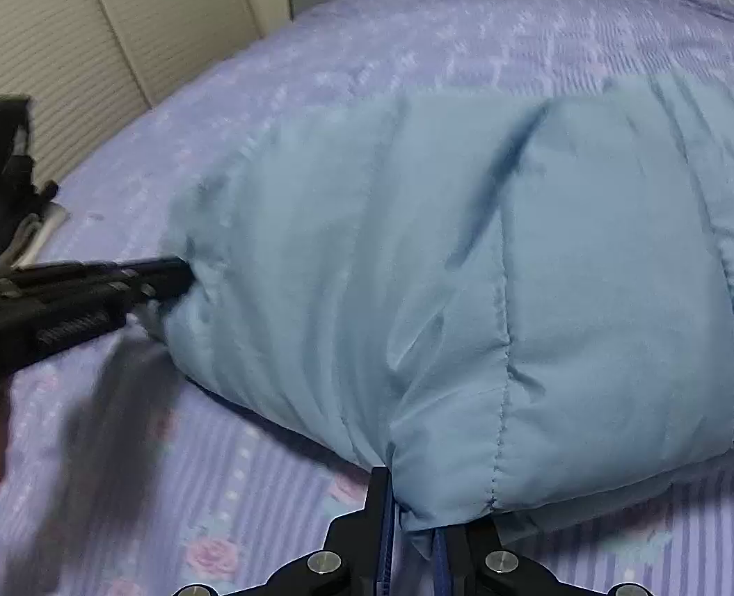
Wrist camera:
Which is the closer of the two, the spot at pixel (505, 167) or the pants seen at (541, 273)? the pants seen at (541, 273)
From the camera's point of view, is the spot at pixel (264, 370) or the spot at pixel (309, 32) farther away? the spot at pixel (309, 32)
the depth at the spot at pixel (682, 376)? 85 mm
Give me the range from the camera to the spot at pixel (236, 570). 132 mm
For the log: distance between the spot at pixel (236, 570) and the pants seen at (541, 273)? 145 mm
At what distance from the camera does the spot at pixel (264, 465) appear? 158 mm
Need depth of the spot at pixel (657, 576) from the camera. 82 mm
